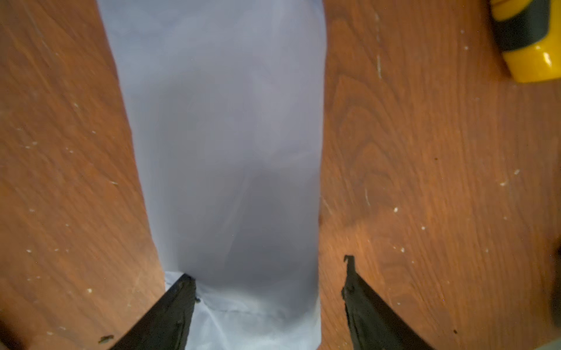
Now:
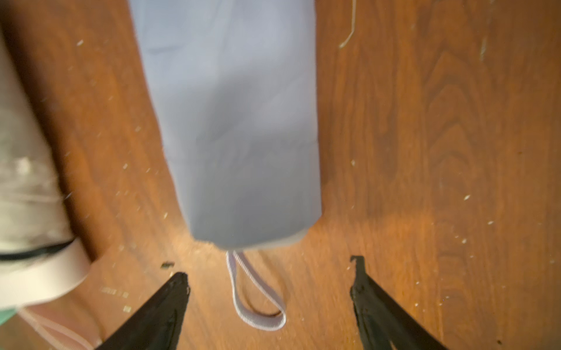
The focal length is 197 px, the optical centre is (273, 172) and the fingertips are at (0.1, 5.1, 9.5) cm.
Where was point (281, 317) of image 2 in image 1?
out of view
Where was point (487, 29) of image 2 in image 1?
[379, 46]
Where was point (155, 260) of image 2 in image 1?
[91, 336]
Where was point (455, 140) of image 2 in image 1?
[372, 158]
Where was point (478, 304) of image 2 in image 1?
[428, 303]
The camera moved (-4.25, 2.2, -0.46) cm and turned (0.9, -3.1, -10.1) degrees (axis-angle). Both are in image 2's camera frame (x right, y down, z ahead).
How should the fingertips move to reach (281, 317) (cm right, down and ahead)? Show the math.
Same point in image 1: out of view, so can't triangulate
Depth ≈ 14.1 cm
Right of the camera ≈ 0.6 cm
Down from the camera ≈ 9.7 cm
Offset = (right, down, depth) - fingertips = (0.6, 9.7, 14.1) - (0.1, 5.1, 9.5) = (0.5, 4.6, 4.6) cm
Between the fingers? no
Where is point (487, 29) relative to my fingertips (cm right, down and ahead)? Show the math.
Same point in image 1: (379, 46)
Lens distortion: small
Without the rotation = (379, 46) rotated by (-0.9, 3.1, 10.1) degrees = (413, 68)
Shift in x = 413 - 487 = -74 px
Pixels from centre = 413 - 273 = 140 px
Depth = (focal length * move right - pixels from centre * move ahead) / shift = (197 * (-4.25) - 140 * (-0.46)) / (-74) = (-837.25 - (-64.4)) / (-74) = -772.85 / (-74) = 10.4 cm
Right of the camera ≈ 11.4 cm
Down from the camera ≈ -7.1 cm
Offset = (right, down, depth) - fingertips = (11.4, -7.1, 10.4) - (0.1, 5.1, 9.5) = (11.3, -12.2, 0.9) cm
Between the fingers? no
